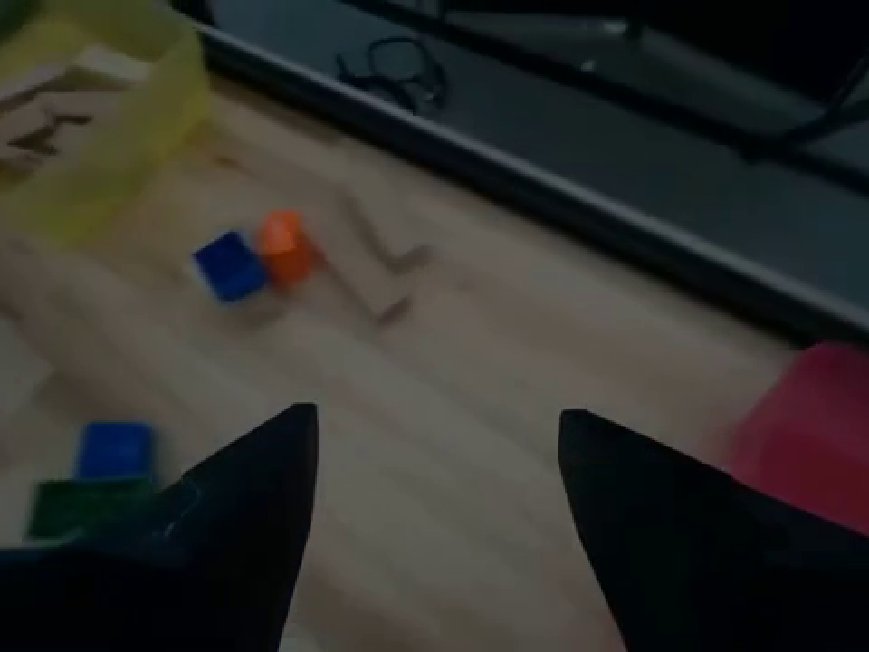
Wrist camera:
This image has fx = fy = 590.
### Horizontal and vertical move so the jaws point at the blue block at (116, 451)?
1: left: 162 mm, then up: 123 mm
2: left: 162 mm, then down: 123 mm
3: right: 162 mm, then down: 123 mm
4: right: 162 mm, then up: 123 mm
2

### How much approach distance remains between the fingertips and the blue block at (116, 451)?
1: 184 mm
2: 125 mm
1

